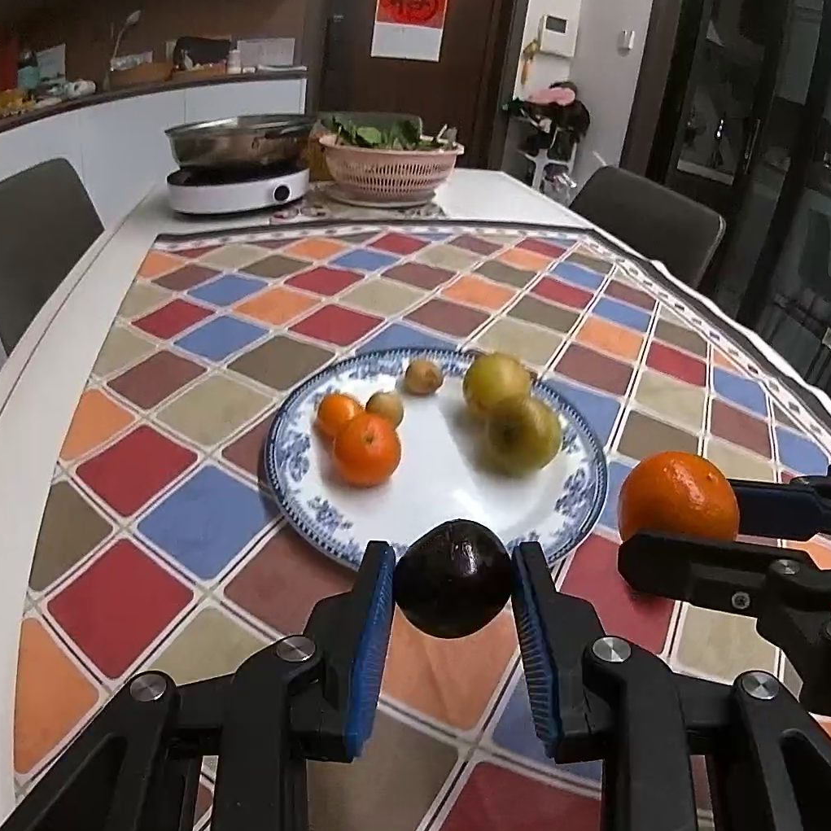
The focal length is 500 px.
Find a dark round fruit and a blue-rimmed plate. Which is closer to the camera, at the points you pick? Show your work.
Dark round fruit: pixel (453, 589), depth ≈ 10.8 cm
Blue-rimmed plate: pixel (295, 478), depth ≈ 28.1 cm
Comparison: 10.8 < 28.1
Closer to the camera: dark round fruit
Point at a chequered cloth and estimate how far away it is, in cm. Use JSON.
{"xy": [198, 331], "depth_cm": 41.3}
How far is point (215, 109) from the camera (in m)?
1.405
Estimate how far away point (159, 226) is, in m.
0.637
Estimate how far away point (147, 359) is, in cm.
37.2
